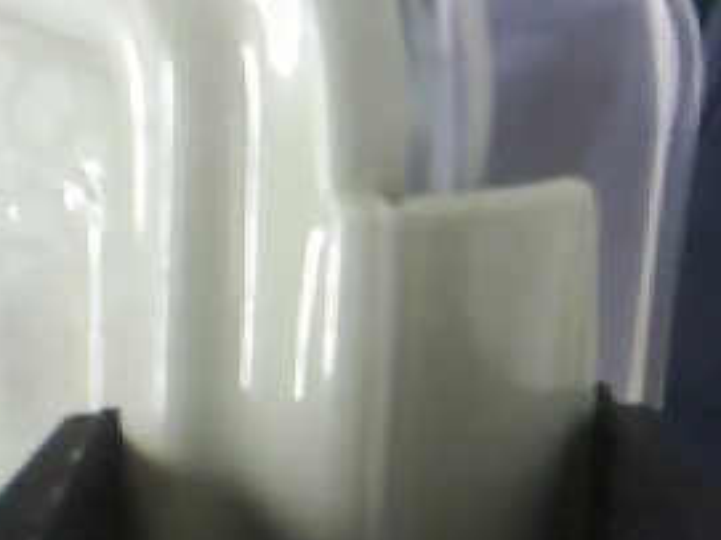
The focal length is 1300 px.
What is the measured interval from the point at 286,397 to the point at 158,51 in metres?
0.027

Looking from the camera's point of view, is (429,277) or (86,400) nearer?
(429,277)

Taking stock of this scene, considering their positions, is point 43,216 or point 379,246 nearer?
point 379,246

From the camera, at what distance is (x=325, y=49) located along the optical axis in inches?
3.46

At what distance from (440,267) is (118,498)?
0.035 m

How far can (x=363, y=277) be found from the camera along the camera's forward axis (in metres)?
0.089

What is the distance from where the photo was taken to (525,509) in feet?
0.334

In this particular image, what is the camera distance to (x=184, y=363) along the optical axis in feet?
0.326

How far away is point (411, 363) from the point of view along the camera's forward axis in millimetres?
91

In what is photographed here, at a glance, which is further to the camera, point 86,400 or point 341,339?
point 86,400

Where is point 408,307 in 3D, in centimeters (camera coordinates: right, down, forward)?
(0.3, 0.3, 9.0)

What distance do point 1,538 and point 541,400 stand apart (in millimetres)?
41

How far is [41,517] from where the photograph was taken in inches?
3.74

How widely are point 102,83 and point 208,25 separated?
0.045 ft

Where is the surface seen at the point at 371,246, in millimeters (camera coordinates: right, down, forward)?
(1, -2, 88)

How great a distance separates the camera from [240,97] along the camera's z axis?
9.4 cm

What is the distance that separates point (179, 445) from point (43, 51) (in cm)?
3.6

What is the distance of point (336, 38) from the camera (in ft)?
0.288

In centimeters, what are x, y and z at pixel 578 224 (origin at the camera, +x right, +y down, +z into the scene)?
(1.7, -0.3, 10.0)

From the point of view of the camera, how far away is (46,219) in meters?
0.117
